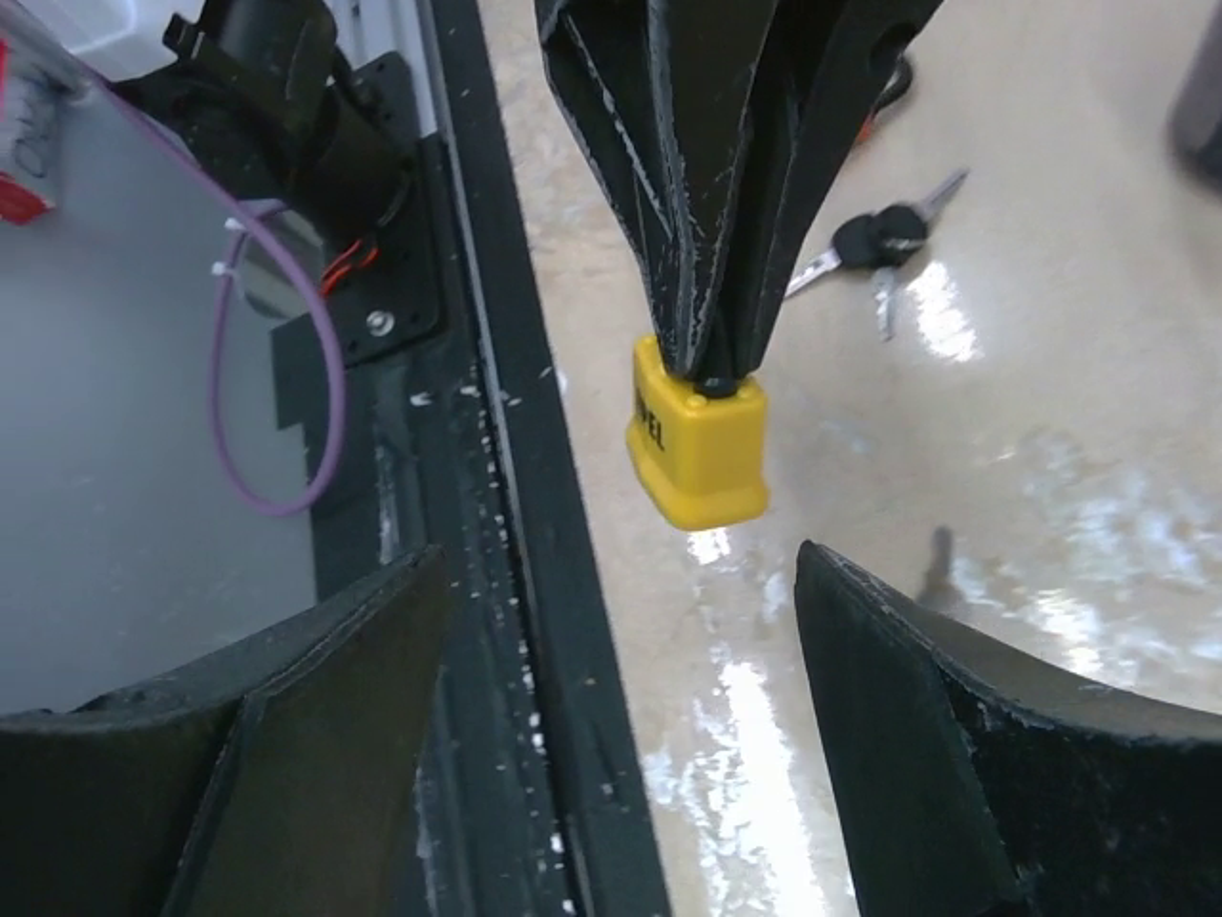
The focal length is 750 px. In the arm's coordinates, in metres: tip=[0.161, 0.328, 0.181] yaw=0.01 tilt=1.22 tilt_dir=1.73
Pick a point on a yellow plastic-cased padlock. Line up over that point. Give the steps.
Yellow plastic-cased padlock: pixel (694, 444)
Where the gripper would land: (779, 636)
Offset right in the image ≈ 0.009 m (measured in the arm's xy plane; from this camera angle, the point appears left of the landing spot)
Offset up in the image ≈ 0.031 m
Image right, in the arm's axes = (cos(yaw), sin(yaw)) = (cos(0.01), sin(0.01)) = (1.000, 0.010)
Image up, in the arm's axes = (-sin(yaw), cos(yaw)) = (-0.010, 1.000)
Move = offset right * image right + offset up * image up = 0.009 * (1.000, 0.010) + 0.031 * (-0.010, 1.000) = (0.009, 0.031) m
Goal = tip + move = (0.161, 0.328) + (0.009, 0.031) = (0.170, 0.359) m
Length of the move = sqrt(0.009^2 + 0.031^2) = 0.032 m
Lined up already (within 0.02 m)? 0.032 >= 0.02, so no
